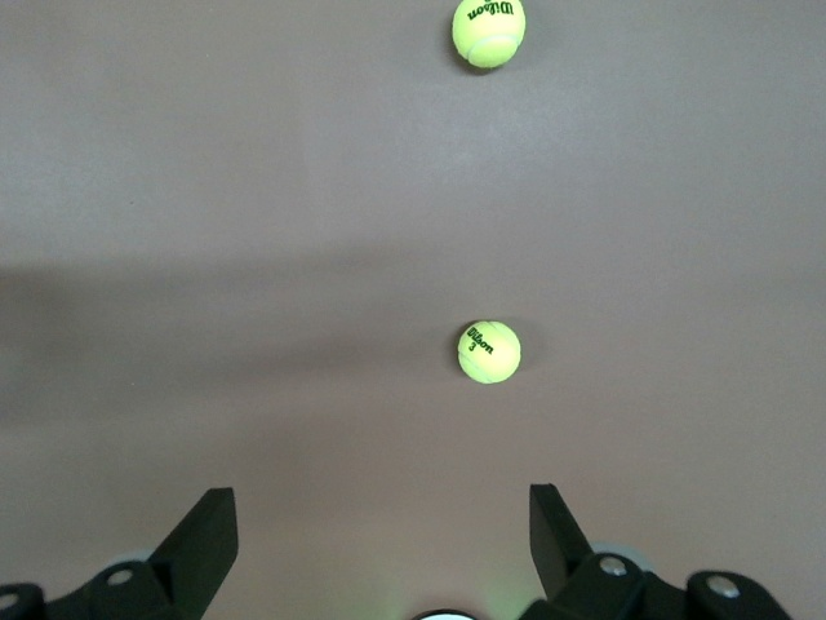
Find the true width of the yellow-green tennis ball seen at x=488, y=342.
About 0.064 m
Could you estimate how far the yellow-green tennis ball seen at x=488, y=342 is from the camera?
About 0.524 m
